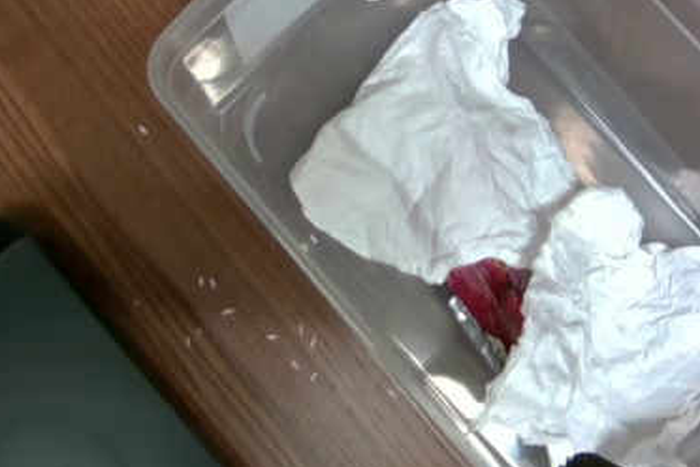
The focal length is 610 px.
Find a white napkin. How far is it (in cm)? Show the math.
Pixel: (435, 181)
Endpoints: (372, 75), (547, 221)
Size in the image = sqrt((547 - 372)^2 + (221 - 75)^2) = 228 px
Actual size: about 11.6 cm
Depth = focal length * actual size / size in the image = 610 * 11.6 / 228 = 31.0 cm
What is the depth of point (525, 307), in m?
0.28
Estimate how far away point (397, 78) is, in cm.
31.1
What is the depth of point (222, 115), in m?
0.34
